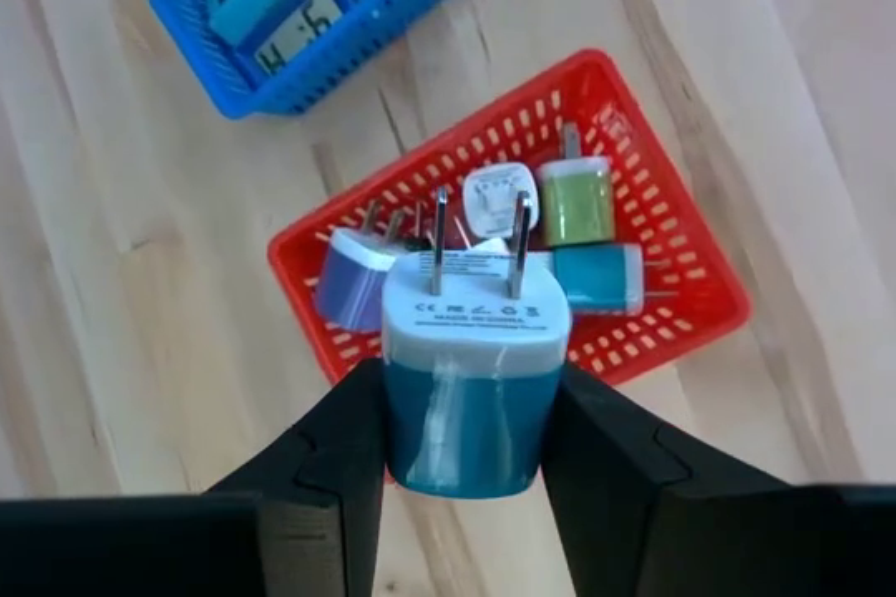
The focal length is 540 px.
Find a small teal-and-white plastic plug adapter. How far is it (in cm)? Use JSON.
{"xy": [473, 373], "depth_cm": 8.0}
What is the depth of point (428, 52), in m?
0.27
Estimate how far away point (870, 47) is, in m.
0.22
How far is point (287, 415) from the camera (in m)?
0.29
